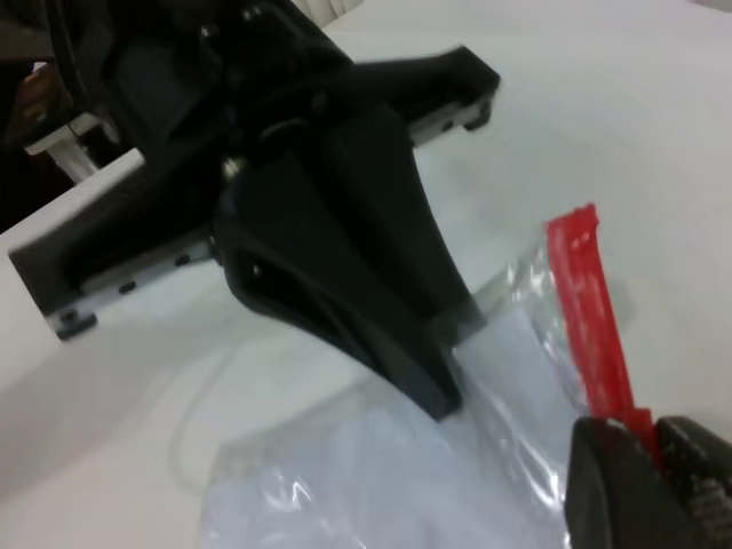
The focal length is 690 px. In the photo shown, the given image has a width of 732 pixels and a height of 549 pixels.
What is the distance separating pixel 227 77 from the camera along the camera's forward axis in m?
0.169

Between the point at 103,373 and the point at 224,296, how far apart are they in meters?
0.082

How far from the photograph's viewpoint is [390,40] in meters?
0.549

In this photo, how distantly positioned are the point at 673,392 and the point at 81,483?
271 mm

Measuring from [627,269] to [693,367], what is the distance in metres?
0.053

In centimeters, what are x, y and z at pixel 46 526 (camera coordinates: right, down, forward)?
(-14.9, 11.7, 33.3)

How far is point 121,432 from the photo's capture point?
35.5 centimetres

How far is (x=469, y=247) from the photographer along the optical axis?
33.7 cm

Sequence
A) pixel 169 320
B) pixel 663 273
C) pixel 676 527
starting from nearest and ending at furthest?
pixel 676 527, pixel 663 273, pixel 169 320

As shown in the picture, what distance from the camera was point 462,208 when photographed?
1.173ft

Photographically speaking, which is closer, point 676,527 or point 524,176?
point 676,527

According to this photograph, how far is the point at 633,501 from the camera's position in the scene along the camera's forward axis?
97 mm

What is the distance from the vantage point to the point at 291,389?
0.322 metres

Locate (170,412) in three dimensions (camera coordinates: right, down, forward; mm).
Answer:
(-94, 66, 348)

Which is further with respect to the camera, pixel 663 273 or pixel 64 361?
pixel 64 361

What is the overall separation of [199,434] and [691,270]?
224 mm

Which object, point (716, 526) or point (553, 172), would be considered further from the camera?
point (553, 172)

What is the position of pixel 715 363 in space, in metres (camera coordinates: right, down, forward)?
(0.123, 0.029, 0.244)

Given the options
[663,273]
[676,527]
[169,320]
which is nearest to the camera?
[676,527]

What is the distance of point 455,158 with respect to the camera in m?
0.391

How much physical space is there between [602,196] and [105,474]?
0.269 metres

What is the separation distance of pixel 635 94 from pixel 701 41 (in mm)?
51

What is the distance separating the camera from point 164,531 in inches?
11.71
